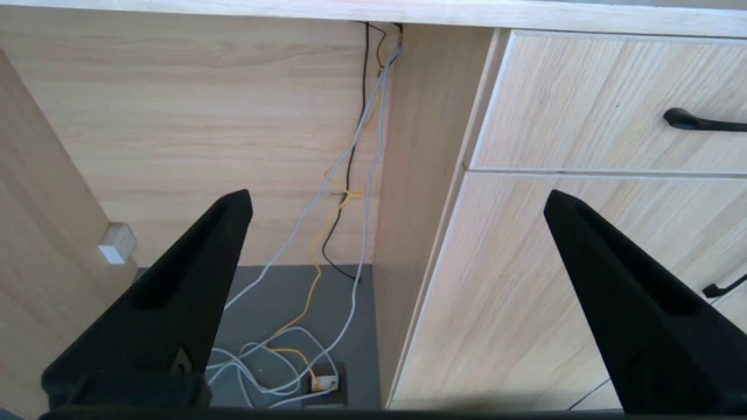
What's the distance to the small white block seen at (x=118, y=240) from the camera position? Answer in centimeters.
108 centimeters
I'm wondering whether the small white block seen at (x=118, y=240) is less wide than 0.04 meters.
no
